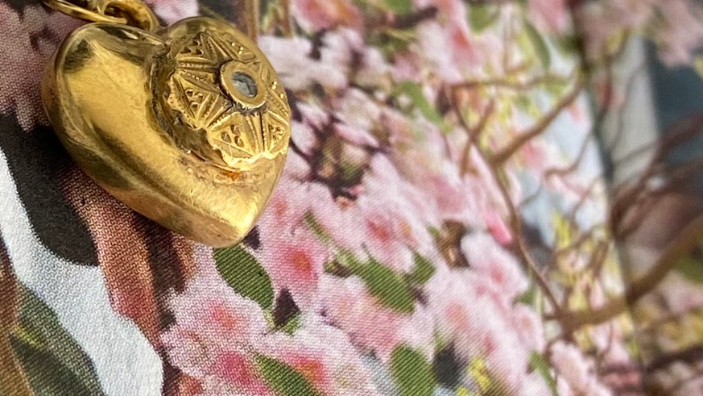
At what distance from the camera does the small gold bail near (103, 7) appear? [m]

around 0.102 m

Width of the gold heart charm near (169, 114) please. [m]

around 0.012 m

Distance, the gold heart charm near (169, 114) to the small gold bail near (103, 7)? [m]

around 0.010 m

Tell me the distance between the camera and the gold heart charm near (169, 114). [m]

around 0.095 m

